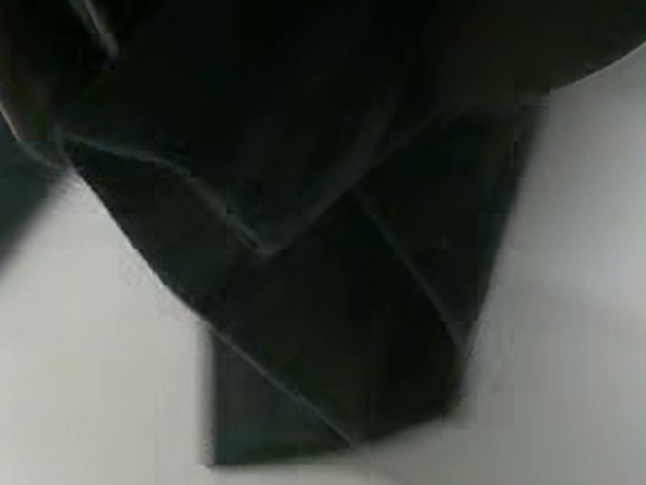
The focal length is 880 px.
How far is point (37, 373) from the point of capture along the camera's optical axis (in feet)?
1.174

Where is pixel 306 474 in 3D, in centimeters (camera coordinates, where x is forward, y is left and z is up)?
(30.6, 0.6, -7.8)

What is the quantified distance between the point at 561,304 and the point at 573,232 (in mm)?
24

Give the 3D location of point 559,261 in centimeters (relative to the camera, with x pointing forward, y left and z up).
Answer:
(29.3, -7.7, -0.6)

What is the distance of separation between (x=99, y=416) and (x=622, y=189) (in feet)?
0.682

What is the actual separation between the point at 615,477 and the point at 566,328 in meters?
0.046

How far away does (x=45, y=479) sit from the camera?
34.4 centimetres

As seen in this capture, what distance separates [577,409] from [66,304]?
0.666 ft

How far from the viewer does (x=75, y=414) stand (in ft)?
1.138

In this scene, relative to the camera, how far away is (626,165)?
0.956ft

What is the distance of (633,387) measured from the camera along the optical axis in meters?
0.275

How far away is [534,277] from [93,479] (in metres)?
0.179

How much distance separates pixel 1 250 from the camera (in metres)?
0.385

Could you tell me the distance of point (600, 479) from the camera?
0.896ft

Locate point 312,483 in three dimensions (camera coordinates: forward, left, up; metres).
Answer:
(0.305, 0.004, -0.080)

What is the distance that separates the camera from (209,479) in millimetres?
320

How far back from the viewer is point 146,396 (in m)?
0.337
